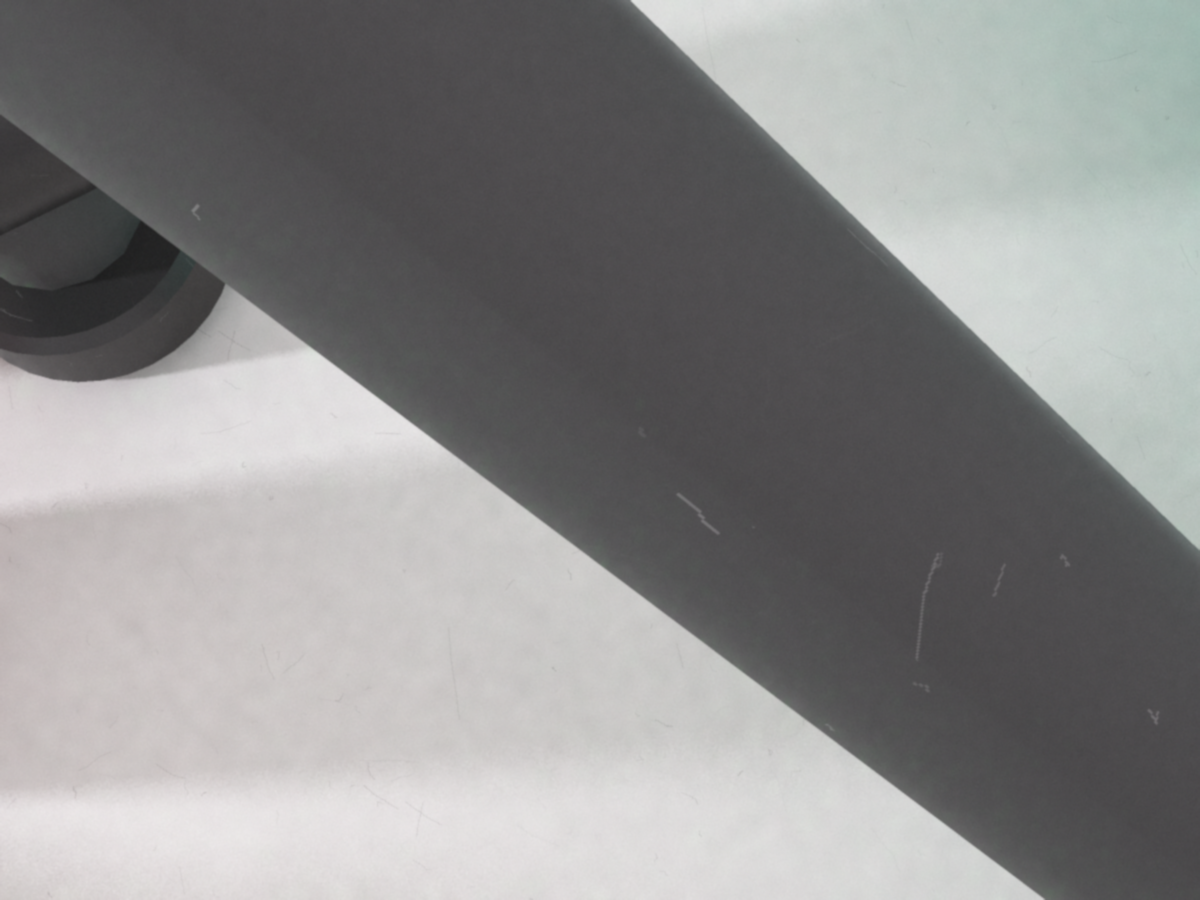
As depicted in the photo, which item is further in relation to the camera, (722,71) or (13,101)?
(722,71)

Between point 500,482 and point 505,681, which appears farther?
point 505,681

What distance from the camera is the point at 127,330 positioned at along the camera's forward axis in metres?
0.383

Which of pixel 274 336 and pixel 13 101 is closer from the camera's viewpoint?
pixel 13 101

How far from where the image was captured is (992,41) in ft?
1.444

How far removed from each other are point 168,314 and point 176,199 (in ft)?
0.910

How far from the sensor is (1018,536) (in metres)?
0.151

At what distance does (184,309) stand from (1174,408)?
303mm

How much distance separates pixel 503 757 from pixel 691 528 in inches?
10.17

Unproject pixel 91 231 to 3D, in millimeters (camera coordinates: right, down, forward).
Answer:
(-139, -60, 365)

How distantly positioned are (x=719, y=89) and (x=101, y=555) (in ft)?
1.011

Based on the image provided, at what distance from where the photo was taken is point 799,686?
161mm

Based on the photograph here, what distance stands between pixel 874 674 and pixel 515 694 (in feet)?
0.810

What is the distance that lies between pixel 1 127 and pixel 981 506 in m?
0.249

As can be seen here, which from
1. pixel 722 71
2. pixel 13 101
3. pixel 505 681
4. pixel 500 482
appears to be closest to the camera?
pixel 13 101

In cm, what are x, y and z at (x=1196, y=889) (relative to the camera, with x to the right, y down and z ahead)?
(7.7, 5.7, 17.1)

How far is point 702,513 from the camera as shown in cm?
14.2

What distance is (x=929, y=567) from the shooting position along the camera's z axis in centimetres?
14.7

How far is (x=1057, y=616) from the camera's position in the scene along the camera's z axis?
15.3 cm

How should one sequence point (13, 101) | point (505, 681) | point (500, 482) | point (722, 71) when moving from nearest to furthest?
point (13, 101), point (500, 482), point (505, 681), point (722, 71)

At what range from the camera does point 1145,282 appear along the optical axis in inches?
16.55

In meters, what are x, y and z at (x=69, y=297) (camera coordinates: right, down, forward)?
(-0.152, -0.044, 0.381)

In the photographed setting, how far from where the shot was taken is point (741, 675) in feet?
1.285
